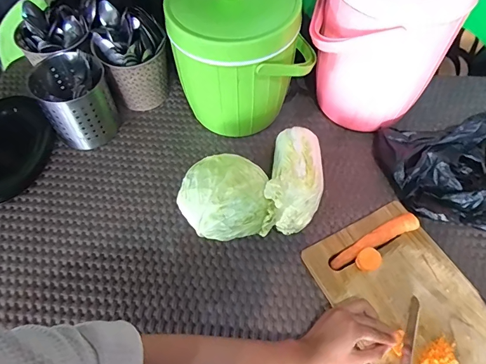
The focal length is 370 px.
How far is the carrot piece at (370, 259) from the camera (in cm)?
58.0
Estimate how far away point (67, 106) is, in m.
0.667
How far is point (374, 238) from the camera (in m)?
0.594
